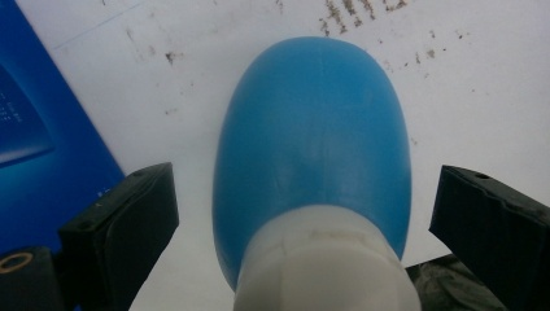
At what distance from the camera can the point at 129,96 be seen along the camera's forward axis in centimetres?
22.0

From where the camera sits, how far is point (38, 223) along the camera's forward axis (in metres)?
0.167

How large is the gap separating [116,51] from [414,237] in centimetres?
29.8

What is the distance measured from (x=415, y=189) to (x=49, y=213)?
27.3cm

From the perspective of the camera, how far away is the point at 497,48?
0.207 meters

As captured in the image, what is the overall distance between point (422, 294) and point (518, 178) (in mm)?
280

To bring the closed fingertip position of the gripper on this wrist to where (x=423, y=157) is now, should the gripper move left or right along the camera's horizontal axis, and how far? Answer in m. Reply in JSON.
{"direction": "right", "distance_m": 0.115}

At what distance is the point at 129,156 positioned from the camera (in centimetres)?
23.6

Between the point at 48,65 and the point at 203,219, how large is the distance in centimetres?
16.8

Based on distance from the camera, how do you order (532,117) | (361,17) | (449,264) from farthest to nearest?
(449,264), (532,117), (361,17)

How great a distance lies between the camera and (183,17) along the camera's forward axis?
0.202m

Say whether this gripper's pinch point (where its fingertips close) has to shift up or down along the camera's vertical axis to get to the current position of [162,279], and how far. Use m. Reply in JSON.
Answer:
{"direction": "down", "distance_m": 0.116}

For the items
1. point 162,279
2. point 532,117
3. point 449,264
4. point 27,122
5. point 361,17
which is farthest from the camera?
point 449,264

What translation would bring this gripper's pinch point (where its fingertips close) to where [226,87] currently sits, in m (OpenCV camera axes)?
(-0.047, -0.059, 0.105)

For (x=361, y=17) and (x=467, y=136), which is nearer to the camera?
(x=361, y=17)

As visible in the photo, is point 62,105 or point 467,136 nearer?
point 62,105

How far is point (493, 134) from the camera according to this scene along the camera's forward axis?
227 millimetres

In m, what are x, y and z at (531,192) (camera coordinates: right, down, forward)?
(0.225, 0.033, 0.244)

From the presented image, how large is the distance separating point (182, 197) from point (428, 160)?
0.214 meters

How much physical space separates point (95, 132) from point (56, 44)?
0.069m

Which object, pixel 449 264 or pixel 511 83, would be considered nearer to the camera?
pixel 511 83

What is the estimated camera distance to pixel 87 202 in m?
0.200

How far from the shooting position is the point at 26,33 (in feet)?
0.651

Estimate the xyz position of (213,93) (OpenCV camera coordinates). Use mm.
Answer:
(-47, -48, 219)

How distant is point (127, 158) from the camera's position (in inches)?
9.31

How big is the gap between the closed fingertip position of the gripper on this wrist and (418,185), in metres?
0.174

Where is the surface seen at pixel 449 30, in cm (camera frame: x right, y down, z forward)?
(12.8, -9.1, 20.3)
